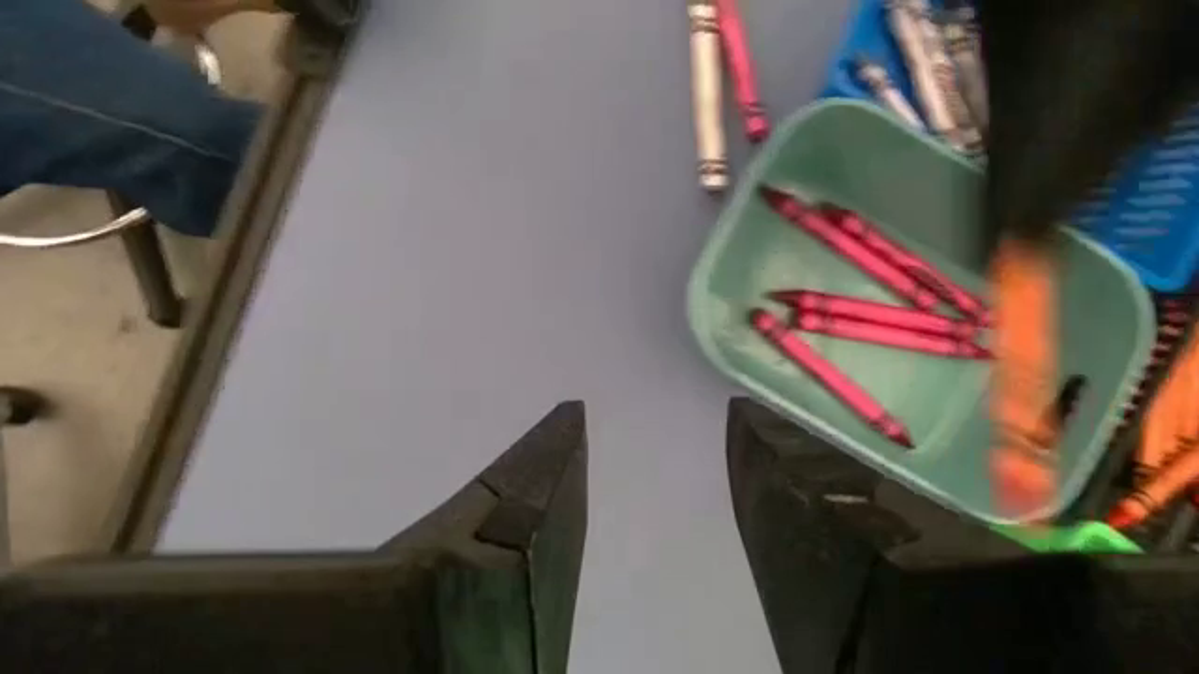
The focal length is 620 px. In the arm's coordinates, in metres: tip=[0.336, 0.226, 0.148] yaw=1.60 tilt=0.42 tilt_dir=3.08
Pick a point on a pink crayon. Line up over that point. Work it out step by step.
Pink crayon: at (847, 392)
Spot straight below the gripper: (612, 401)
Error right in the image ≈ 0.098 m
Error up in the image ≈ 0.004 m
Image right, in the arm's axes = (cos(yaw), sin(yaw)) = (cos(1.60), sin(1.60)) = (-0.029, 1.000)
Image up, in the arm's axes = (-sin(yaw), cos(yaw)) = (-1.000, -0.029)
Move = error right · image right + error up · image up = 0.098 · (-0.029, 1.000) + 0.004 · (-1.000, -0.029) = (-0.007, 0.098) m
Target = tip + move = (0.336, 0.226) + (-0.007, 0.098) = (0.329, 0.324) m
Distance to move = √((-0.007)² + 0.098²) = 0.098 m
Already lined up (within 0.02 m)? 0.098 ≥ 0.02, so no
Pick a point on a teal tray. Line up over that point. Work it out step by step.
Teal tray: at (843, 156)
Spot straight below the gripper: (612, 401)
Error right in the image ≈ 0.087 m
Error up in the image ≈ 0.095 m
Image right, in the arm's axes = (cos(yaw), sin(yaw)) = (cos(1.60), sin(1.60)) = (-0.029, 1.000)
Image up, in the arm's axes = (-sin(yaw), cos(yaw)) = (-1.000, -0.029)
Move = error right · image right + error up · image up = 0.087 · (-0.029, 1.000) + 0.095 · (-1.000, -0.029) = (-0.098, 0.084) m
Target = tip + move = (0.336, 0.226) + (-0.098, 0.084) = (0.238, 0.310) m
Distance to move = √((-0.098)² + 0.084²) = 0.129 m
Already lined up (within 0.02 m)? 0.129 ≥ 0.02, so no
